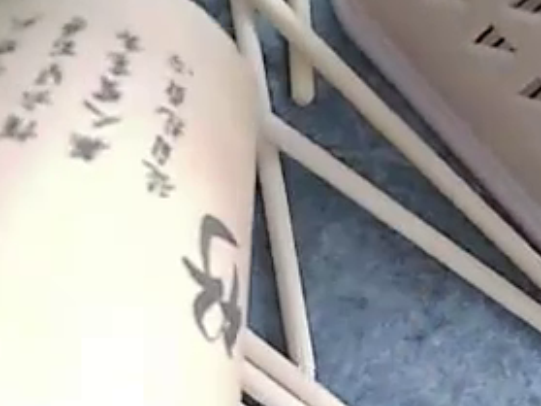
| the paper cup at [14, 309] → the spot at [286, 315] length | 4.3 inches |
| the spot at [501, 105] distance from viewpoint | 8.2 inches |
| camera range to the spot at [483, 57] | 8.0 inches |
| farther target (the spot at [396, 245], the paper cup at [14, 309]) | the spot at [396, 245] |
